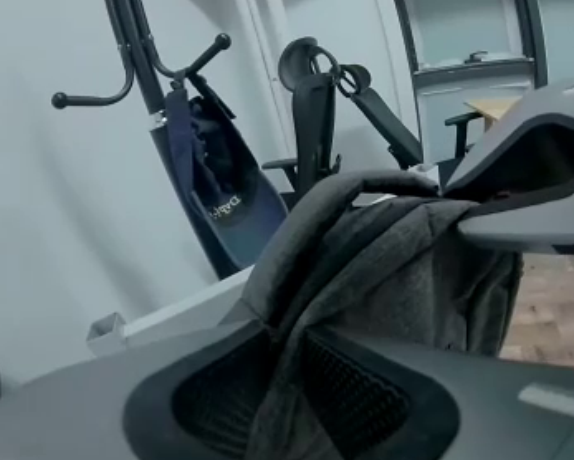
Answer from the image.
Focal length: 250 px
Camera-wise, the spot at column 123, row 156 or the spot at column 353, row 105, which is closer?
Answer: The spot at column 123, row 156.
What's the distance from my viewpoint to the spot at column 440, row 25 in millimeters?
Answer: Around 1212 millimeters.
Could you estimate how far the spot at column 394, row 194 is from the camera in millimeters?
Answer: Around 144 millimeters.
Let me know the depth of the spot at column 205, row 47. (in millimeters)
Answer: Around 1338 millimeters.
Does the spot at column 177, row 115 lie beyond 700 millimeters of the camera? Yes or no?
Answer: No.
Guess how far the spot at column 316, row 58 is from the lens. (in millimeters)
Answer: Around 835 millimeters.
